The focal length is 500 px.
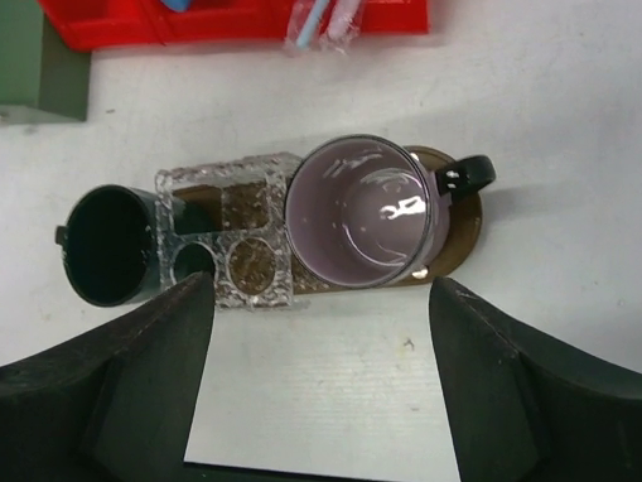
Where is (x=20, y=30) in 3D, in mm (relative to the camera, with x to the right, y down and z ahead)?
(-341, -239, 555)

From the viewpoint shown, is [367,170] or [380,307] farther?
[380,307]

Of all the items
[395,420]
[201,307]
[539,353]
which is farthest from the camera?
[395,420]

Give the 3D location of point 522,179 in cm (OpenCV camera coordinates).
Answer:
(14.3, -4.4, 34.8)

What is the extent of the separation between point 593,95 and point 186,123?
34.2cm

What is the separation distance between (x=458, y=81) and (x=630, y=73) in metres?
0.11

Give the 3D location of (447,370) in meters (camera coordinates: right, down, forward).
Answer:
(0.033, 0.033, 0.128)

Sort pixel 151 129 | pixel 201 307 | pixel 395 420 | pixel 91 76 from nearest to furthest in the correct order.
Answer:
pixel 201 307, pixel 395 420, pixel 151 129, pixel 91 76

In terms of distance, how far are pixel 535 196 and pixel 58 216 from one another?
47.1cm

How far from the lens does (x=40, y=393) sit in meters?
0.06

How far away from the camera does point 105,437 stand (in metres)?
0.08

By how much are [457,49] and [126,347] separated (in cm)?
35.0

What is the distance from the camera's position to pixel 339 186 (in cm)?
33.4

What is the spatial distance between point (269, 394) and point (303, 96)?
25.5cm

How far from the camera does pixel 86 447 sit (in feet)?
0.24

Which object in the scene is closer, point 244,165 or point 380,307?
point 244,165

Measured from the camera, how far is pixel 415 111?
37.9 centimetres

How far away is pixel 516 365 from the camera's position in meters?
0.08

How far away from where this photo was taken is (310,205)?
314 mm

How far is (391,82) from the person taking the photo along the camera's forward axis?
387 millimetres

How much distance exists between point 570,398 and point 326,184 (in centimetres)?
26.3

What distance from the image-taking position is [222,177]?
32.2 centimetres

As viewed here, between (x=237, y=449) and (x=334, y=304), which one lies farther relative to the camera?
(x=237, y=449)
